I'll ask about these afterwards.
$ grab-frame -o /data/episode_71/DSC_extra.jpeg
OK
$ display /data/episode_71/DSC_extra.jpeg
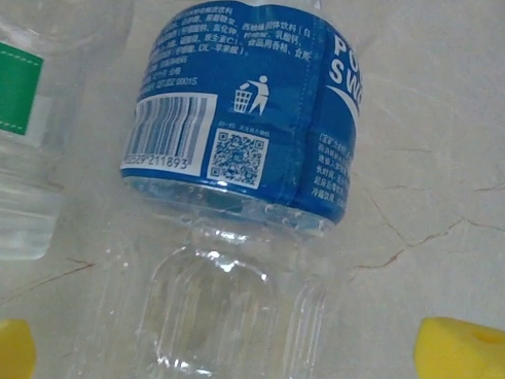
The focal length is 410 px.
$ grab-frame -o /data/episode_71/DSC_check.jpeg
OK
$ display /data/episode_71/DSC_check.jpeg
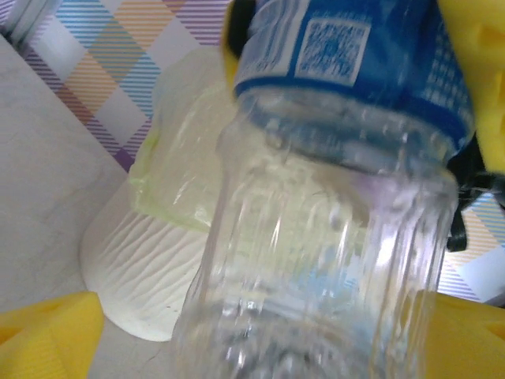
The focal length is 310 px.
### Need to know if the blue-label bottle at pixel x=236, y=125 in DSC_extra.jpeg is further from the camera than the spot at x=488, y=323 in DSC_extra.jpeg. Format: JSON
{"estimate": false}

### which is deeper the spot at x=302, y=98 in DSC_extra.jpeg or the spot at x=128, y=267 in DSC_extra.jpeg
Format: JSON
{"estimate": "spot at x=128, y=267 in DSC_extra.jpeg"}

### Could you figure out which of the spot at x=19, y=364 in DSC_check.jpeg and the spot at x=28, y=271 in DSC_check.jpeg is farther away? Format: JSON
{"estimate": "spot at x=28, y=271 in DSC_check.jpeg"}

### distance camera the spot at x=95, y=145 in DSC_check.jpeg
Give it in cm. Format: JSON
{"estimate_cm": 56.2}

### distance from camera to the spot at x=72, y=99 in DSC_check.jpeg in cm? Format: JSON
{"estimate_cm": 64.1}

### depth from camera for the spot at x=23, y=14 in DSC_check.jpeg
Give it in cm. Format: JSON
{"estimate_cm": 57.5}

